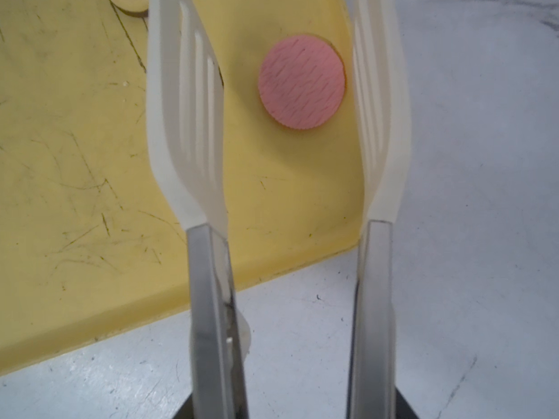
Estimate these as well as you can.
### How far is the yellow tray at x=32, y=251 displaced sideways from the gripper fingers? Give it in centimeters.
Left: 12.7 cm

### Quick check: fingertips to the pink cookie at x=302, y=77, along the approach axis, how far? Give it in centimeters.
9.9 cm

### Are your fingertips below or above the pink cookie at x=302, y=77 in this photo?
Below

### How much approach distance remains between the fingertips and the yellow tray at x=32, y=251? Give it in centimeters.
6.0 cm

